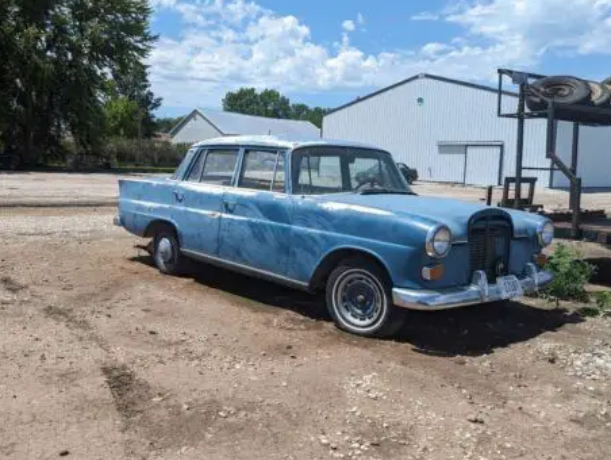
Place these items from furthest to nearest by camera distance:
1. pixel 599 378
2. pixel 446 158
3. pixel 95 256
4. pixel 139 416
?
pixel 446 158 → pixel 95 256 → pixel 599 378 → pixel 139 416

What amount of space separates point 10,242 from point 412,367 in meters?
6.89

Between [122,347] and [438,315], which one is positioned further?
[438,315]

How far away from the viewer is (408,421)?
13.0ft

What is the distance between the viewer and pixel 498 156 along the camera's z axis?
119ft

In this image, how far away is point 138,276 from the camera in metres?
7.72

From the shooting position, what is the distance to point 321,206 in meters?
5.81

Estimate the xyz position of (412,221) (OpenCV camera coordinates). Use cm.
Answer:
(85, -7, 515)

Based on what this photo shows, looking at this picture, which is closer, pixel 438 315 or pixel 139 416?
pixel 139 416

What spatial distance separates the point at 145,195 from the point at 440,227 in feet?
14.1

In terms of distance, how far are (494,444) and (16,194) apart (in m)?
16.9

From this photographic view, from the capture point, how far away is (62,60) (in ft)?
119

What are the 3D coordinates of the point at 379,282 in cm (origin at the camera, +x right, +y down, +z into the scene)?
(60, 42, 534)

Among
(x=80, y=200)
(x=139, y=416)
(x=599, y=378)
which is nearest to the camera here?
(x=139, y=416)

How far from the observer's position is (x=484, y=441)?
147 inches

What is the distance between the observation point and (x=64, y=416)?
391 cm

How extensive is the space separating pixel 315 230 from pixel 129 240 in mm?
5340

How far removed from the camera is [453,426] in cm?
390

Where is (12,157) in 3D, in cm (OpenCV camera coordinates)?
(-1507, -373, 3405)

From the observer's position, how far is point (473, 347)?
214 inches

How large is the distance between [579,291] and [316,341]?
3328 mm

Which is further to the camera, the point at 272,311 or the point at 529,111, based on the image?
the point at 529,111

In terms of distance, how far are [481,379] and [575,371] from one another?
0.79 metres
